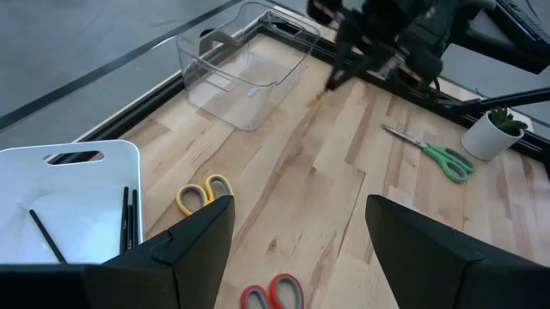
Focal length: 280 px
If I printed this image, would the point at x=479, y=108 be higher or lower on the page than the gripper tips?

Higher

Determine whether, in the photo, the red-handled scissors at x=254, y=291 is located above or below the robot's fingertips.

Below

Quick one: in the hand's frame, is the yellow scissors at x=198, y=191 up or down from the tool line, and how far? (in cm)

Down 11.9 centimetres

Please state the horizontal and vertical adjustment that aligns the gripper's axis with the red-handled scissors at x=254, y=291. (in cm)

Left 3.7 centimetres, down 19.8 centimetres

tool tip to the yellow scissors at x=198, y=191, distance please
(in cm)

29.8 centimetres

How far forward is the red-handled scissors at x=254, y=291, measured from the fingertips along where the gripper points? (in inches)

5.9 inches

